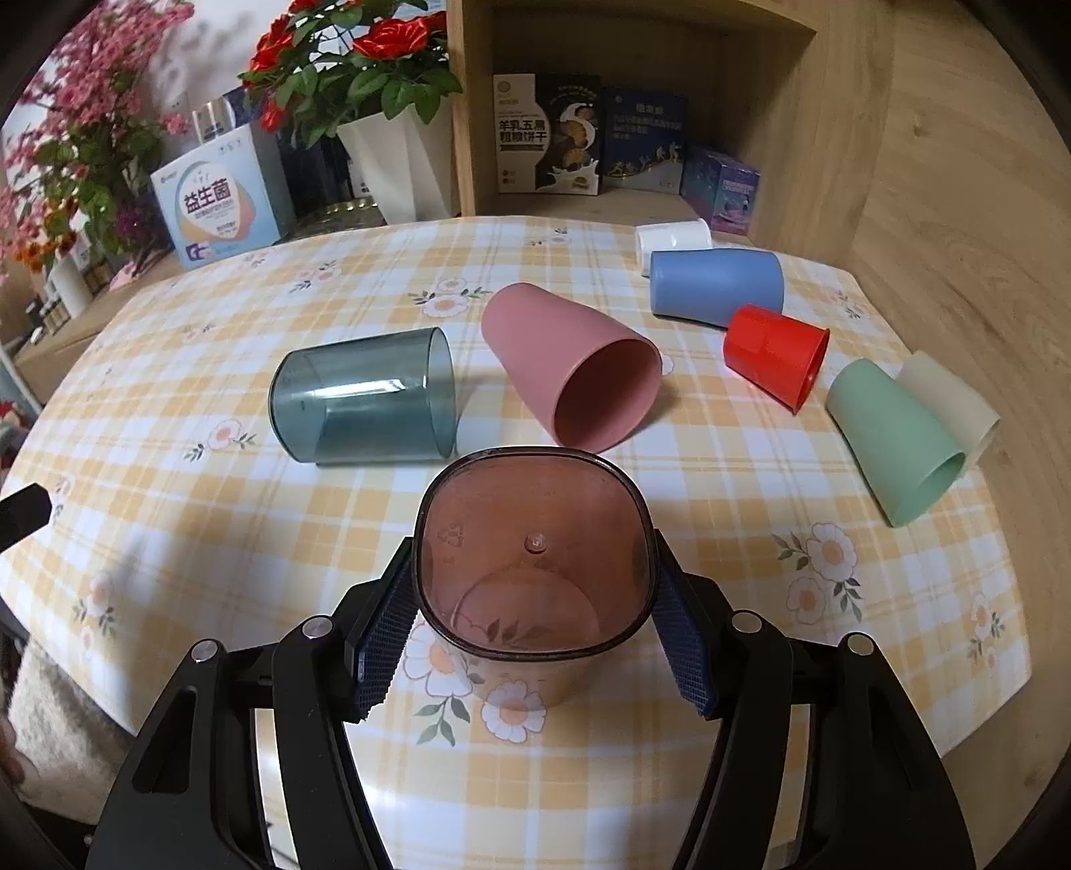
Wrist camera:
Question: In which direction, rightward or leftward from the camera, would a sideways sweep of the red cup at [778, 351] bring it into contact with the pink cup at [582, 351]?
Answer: leftward

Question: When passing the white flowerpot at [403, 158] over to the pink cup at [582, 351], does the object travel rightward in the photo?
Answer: yes

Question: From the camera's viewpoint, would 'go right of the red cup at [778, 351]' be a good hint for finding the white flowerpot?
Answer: no

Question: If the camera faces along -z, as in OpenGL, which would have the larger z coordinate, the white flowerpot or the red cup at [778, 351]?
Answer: the red cup

